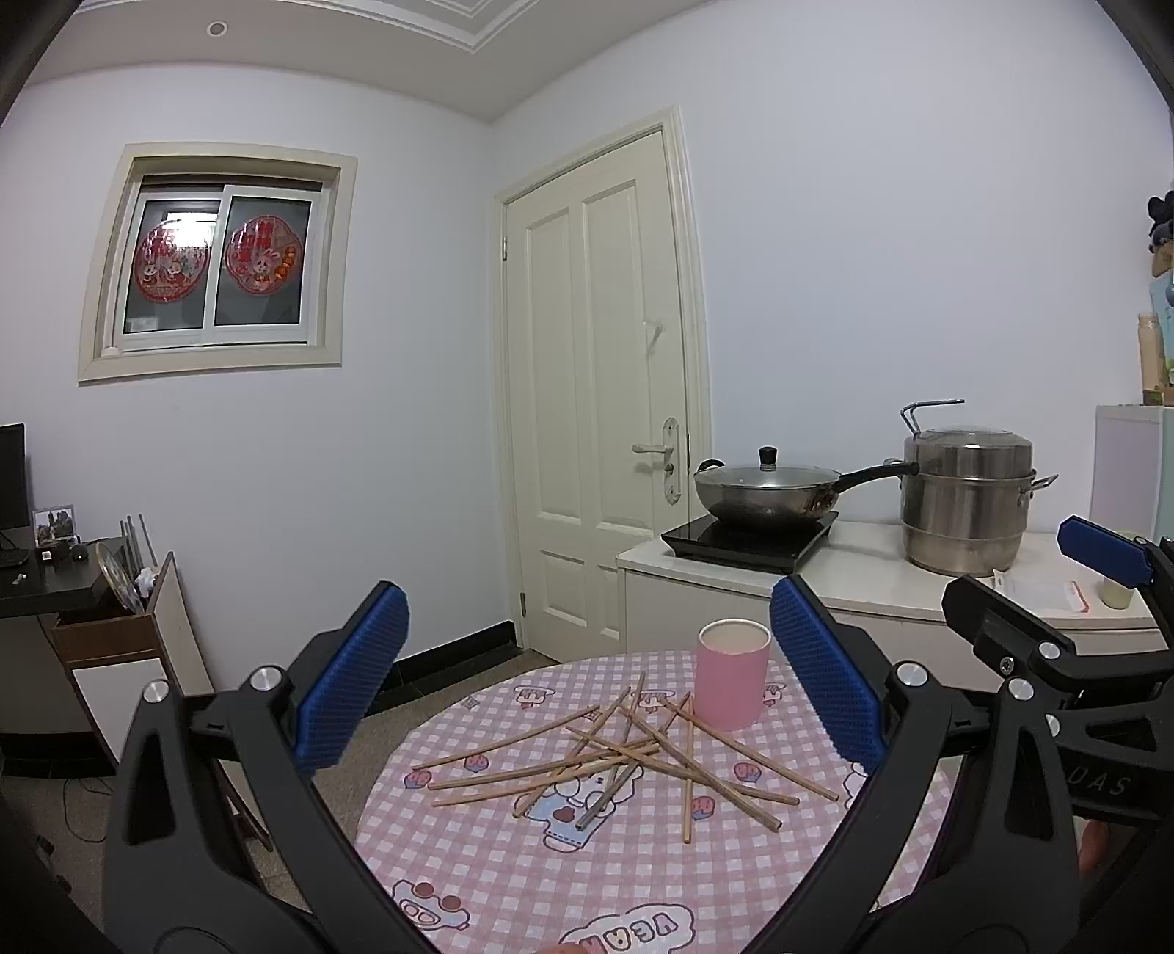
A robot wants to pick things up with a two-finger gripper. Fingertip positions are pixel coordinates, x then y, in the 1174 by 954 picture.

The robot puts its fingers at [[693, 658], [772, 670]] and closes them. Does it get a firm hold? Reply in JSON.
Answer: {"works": true}

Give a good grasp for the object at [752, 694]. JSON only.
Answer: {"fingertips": [[691, 666], [772, 670]]}

